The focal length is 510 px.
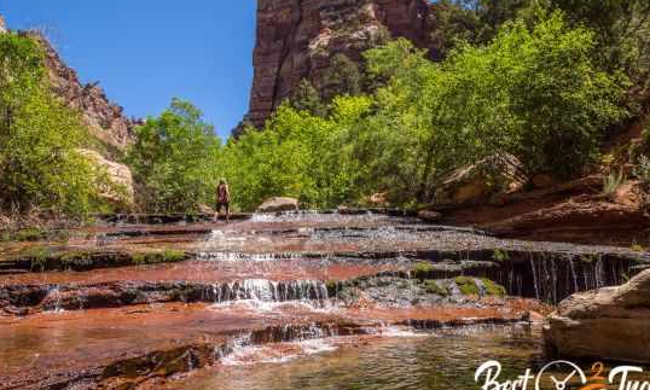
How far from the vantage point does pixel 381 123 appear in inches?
1218

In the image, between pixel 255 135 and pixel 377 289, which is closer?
pixel 377 289

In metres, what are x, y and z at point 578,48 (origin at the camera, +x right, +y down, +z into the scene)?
(9.75, -5.64, 19.60)

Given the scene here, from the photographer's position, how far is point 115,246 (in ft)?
46.8

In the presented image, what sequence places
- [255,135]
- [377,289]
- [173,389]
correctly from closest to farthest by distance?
[173,389] < [377,289] < [255,135]

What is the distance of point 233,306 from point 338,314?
2.14 metres

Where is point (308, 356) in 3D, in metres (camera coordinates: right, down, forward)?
(-0.25, 2.44, 7.74)

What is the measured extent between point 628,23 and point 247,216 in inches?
777

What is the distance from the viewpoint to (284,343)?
8.32 m

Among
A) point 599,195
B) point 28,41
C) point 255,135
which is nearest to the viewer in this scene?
point 599,195

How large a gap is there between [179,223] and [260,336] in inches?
589

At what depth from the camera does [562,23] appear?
20.6m

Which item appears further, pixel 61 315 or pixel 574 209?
pixel 574 209

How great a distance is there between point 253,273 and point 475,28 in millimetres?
41622

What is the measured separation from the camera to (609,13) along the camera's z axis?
74.2 feet

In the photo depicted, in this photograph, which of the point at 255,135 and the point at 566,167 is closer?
the point at 566,167

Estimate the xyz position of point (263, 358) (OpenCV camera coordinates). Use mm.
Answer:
(-910, 2429, 7643)

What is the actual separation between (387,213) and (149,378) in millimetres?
18313

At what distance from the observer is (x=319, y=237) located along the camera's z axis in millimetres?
17302

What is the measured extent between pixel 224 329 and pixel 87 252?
243 inches

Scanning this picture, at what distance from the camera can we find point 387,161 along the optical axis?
2867 centimetres

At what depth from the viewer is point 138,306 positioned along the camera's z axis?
10.2 metres

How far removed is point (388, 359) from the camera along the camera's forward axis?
7.40 meters
